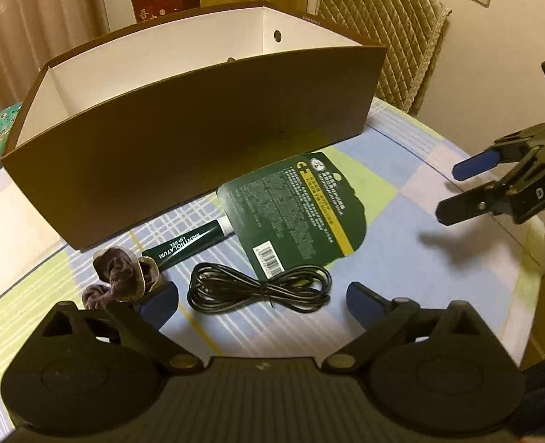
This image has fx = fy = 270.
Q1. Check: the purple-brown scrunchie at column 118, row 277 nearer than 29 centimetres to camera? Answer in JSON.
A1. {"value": true}

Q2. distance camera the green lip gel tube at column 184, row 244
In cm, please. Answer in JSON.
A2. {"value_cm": 19.4}

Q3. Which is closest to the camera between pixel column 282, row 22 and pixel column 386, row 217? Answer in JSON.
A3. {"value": "pixel column 386, row 217"}

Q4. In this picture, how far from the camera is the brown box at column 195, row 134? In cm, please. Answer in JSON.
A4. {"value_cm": 17.9}

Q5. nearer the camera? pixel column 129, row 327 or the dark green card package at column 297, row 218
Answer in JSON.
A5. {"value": "pixel column 129, row 327"}

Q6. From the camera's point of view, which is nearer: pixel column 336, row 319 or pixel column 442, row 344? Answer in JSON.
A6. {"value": "pixel column 442, row 344"}

